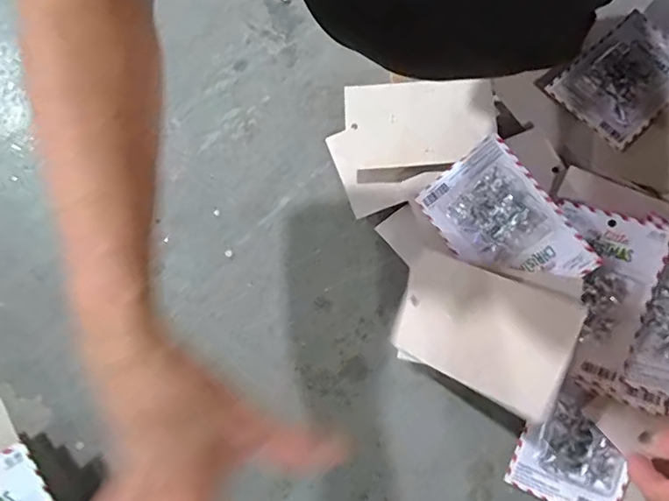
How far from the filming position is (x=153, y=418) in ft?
0.797

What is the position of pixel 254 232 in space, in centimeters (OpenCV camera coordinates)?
(-6.9, -1.6, 47.2)

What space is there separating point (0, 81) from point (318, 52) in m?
0.298

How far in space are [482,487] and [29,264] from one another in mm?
416

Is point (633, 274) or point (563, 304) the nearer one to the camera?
point (563, 304)

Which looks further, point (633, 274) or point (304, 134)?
point (304, 134)

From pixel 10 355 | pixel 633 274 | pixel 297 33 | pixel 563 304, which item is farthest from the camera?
pixel 297 33

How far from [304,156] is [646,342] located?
310 millimetres

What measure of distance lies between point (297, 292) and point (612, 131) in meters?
0.294

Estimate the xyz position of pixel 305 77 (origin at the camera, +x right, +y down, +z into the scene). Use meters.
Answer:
(-0.027, -0.163, 0.512)

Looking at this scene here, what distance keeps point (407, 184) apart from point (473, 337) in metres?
0.142

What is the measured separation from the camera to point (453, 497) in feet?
1.392

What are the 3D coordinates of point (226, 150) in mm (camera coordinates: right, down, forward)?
(-98, -91, 491)

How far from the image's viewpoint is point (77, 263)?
0.826ft

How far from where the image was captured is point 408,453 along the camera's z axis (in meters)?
0.433

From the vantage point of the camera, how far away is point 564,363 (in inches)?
13.81

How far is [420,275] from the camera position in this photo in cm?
42.2

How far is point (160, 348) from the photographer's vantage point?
254 mm

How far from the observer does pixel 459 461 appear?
42.9cm

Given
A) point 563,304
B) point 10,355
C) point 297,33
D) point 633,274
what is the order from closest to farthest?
1. point 563,304
2. point 633,274
3. point 10,355
4. point 297,33

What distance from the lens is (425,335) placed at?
1.359ft

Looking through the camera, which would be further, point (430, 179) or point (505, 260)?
point (430, 179)

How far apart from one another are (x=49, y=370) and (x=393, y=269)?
29.4cm
